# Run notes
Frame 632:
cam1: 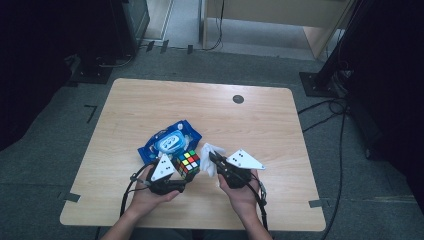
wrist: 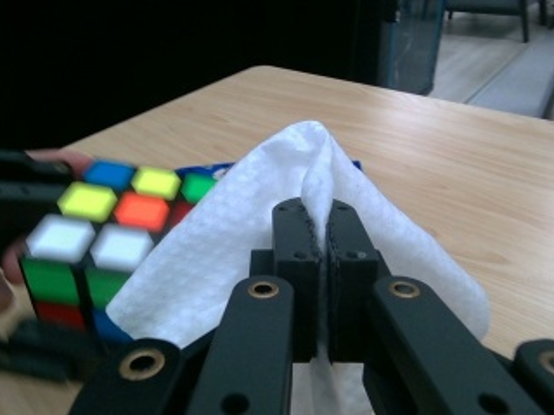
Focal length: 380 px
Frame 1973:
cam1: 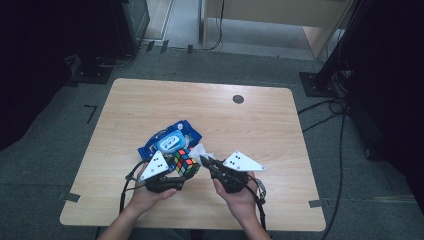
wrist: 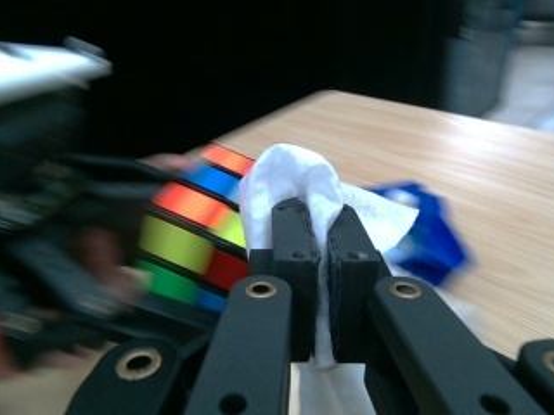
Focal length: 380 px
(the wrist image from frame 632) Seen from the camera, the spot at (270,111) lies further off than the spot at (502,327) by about 27cm.
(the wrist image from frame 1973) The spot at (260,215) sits 12cm from the camera.
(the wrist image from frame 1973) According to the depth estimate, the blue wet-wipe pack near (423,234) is 26cm from the camera.
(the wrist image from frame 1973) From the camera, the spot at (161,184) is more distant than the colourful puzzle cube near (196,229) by 4cm.
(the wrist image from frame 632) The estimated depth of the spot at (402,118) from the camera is 44cm.
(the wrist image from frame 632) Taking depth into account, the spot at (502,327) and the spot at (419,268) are 16cm apart.
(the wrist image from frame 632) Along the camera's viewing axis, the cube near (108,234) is 12cm out.
